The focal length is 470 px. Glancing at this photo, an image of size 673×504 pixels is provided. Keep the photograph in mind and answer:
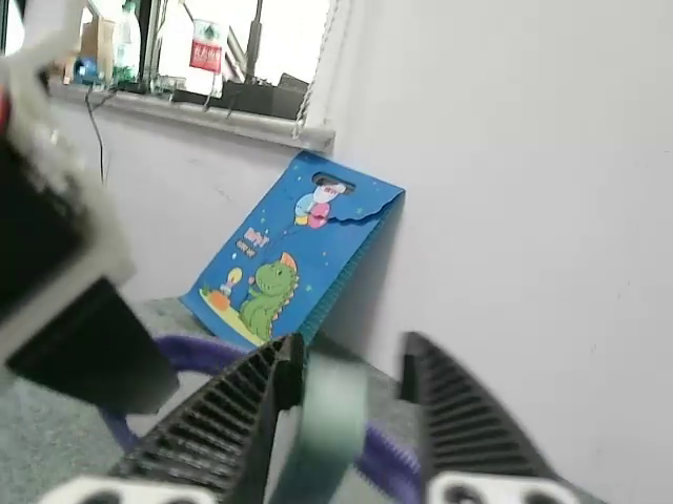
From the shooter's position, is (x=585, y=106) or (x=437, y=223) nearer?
(x=585, y=106)

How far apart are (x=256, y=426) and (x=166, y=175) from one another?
3.263ft

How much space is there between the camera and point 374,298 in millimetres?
597

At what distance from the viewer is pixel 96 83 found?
1328mm

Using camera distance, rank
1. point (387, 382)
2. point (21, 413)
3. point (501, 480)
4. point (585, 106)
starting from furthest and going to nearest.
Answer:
point (387, 382) > point (585, 106) > point (21, 413) > point (501, 480)

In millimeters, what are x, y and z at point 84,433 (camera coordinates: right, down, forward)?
(-211, 146, 383)

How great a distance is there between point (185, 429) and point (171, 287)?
3.135 feet

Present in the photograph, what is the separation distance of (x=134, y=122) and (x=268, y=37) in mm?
384

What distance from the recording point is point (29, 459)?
0.34m

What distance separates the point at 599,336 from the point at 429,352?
0.38 metres

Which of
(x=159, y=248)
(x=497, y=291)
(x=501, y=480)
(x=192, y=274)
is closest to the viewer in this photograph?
(x=501, y=480)

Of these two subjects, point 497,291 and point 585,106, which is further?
point 497,291

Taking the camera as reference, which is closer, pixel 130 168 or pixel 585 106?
pixel 585 106

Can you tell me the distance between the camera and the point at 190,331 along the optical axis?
598 mm

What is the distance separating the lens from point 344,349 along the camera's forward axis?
62.3 centimetres

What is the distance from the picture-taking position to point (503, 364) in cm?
48.2

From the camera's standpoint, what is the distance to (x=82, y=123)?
134.9 cm

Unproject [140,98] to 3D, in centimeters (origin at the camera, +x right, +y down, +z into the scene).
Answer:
(-46.0, -34.4, 106.1)

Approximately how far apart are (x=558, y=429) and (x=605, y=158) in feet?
0.83

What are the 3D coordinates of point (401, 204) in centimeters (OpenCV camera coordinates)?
(6.6, -5.8, 57.0)

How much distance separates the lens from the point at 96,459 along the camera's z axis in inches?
14.08

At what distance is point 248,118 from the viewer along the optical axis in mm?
739

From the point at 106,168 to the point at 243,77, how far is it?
1.606ft
